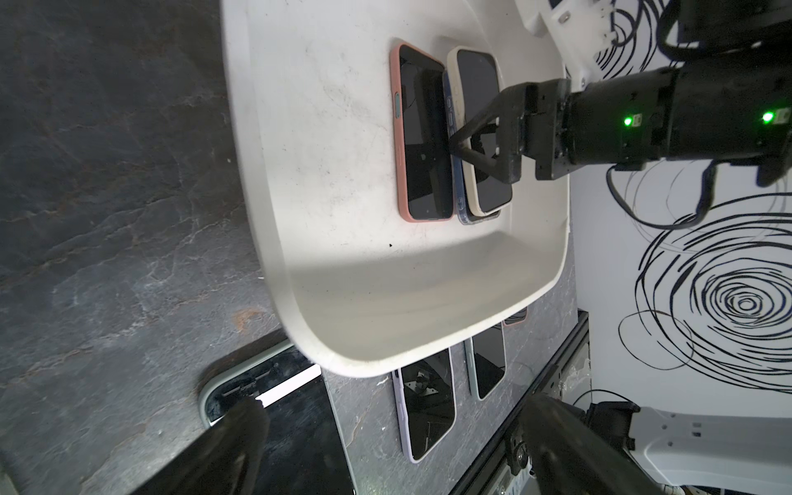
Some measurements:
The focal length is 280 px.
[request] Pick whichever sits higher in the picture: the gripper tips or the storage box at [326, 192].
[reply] The storage box at [326, 192].
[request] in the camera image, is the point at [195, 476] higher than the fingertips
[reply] No.
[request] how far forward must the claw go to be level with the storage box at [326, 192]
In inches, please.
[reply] 5.7 inches.
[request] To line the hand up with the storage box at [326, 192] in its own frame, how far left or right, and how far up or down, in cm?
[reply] Left by 5.1 centimeters; up by 2.9 centimeters.
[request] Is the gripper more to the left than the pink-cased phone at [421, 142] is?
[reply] Yes.
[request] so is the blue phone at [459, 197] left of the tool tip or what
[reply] No.
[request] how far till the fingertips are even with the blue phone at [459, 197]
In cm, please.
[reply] 22.7 centimeters.
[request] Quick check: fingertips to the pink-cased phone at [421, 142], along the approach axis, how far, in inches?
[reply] 8.5 inches.
